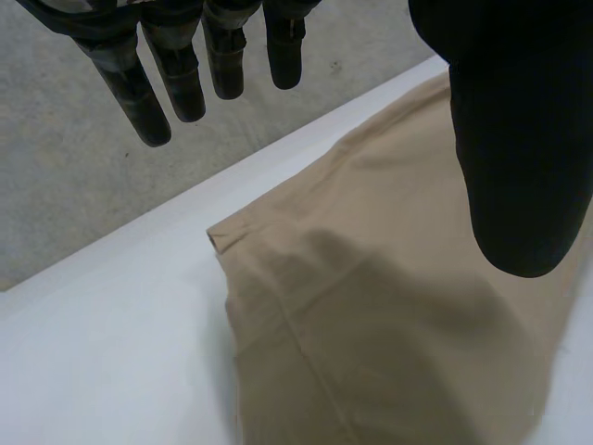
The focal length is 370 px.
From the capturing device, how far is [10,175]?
1.785 ft

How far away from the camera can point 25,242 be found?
57.5cm

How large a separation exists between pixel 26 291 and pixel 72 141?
23.4cm

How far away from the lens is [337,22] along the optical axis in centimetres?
68.1

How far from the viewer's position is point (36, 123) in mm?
539

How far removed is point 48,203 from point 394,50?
0.698 m

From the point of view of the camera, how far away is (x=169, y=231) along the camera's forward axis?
1.547 feet

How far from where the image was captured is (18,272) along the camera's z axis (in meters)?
0.581

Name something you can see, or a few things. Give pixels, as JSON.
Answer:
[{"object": "cloth", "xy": [370, 306]}]

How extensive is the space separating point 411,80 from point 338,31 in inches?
6.58

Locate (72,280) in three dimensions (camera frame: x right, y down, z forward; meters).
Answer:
(-0.286, 0.070, 0.460)

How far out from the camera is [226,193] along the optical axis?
52.9cm

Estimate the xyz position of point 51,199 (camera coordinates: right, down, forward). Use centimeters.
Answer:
(-39.1, -4.1, 57.4)

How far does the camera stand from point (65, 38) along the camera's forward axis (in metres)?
0.526

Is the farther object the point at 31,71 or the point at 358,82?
the point at 358,82

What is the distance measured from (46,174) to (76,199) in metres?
0.055
